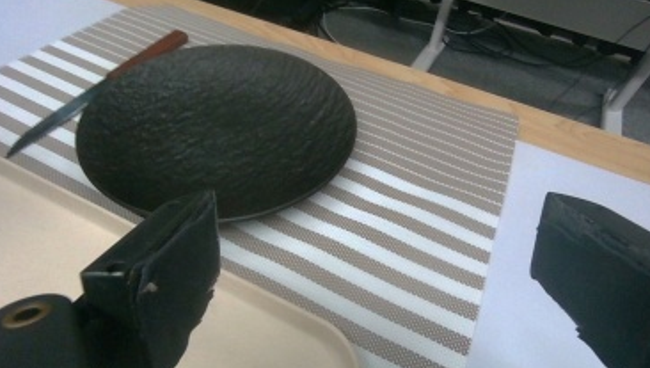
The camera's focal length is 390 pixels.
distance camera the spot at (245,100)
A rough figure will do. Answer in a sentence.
The camera is 341 mm from the spot at (245,100).

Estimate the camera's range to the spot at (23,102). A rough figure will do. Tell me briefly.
Maybe 332 mm.

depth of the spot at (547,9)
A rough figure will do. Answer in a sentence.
The depth is 1390 mm.

